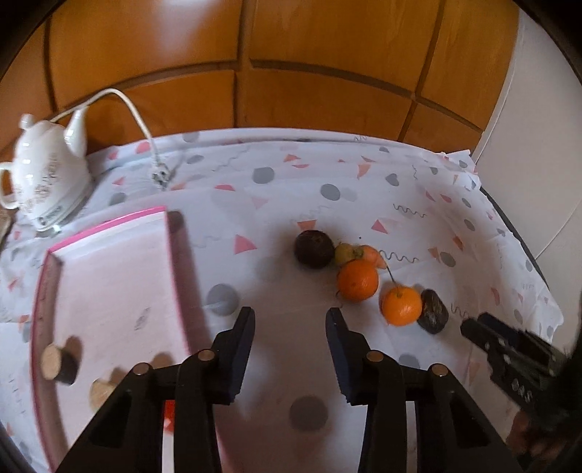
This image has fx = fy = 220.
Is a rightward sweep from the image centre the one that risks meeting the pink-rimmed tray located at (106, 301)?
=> No
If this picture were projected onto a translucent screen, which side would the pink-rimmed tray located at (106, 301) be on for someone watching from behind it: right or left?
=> Right
